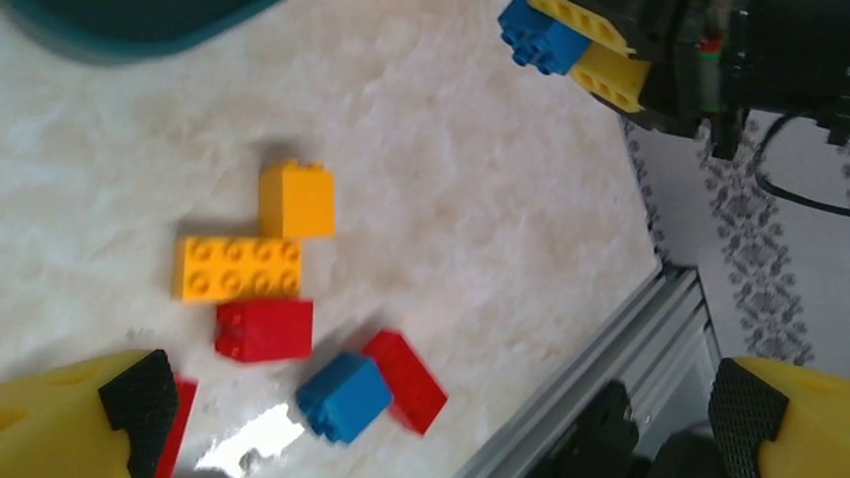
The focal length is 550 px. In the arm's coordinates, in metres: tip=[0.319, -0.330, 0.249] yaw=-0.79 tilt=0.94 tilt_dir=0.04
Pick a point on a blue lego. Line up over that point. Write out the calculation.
Blue lego: at (343, 399)
Where the gripper would land: (112, 314)
Error right in the image ≈ 0.112 m
Error up in the image ≈ -0.048 m
Image right, in the arm's axes = (cos(yaw), sin(yaw)) = (cos(-0.79), sin(-0.79)) = (0.704, -0.710)
Image up, in the arm's axes = (-sin(yaw), cos(yaw)) = (0.710, 0.704)
Move = error right · image right + error up · image up = 0.112 · (0.704, -0.710) + (-0.048) · (0.710, 0.704) = (0.045, -0.113) m
Target = tip + move = (0.319, -0.330) + (0.045, -0.113) = (0.364, -0.443) m
Length of the move = √(0.045² + (-0.113)²) = 0.122 m
Lined up before the move (within 0.02 m)? 0.122 ≥ 0.02, so no
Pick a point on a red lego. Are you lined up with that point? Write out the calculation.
Red lego: at (421, 399)
Where the gripper would land: (112, 314)
Error right in the image ≈ 0.175 m
Error up in the image ≈ -0.056 m
Image right, in the arm's axes = (cos(yaw), sin(yaw)) = (cos(-0.79), sin(-0.79)) = (0.704, -0.710)
Image up, in the arm's axes = (-sin(yaw), cos(yaw)) = (0.710, 0.704)
Move = error right · image right + error up · image up = 0.175 · (0.704, -0.710) + (-0.056) · (0.710, 0.704) = (0.083, -0.164) m
Target = tip + move = (0.319, -0.330) + (0.083, -0.164) = (0.402, -0.494) m
Length of the move = √(0.083² + (-0.164)²) = 0.184 m
Lined up (within 0.02 m)? 0.184 ≥ 0.02, so no
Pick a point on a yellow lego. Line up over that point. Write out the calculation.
Yellow lego: at (215, 270)
Where the gripper would land: (112, 314)
Error right in the image ≈ 0.040 m
Error up in the image ≈ 0.022 m
Image right, in the arm's axes = (cos(yaw), sin(yaw)) = (cos(-0.79), sin(-0.79)) = (0.704, -0.710)
Image up, in the arm's axes = (-sin(yaw), cos(yaw)) = (0.710, 0.704)
Move = error right · image right + error up · image up = 0.040 · (0.704, -0.710) + 0.022 · (0.710, 0.704) = (0.044, -0.013) m
Target = tip + move = (0.319, -0.330) + (0.044, -0.013) = (0.363, -0.343) m
Length of the move = √(0.044² + (-0.013)²) = 0.046 m
Lined up before the move (within 0.02 m)? 0.046 ≥ 0.02, so no
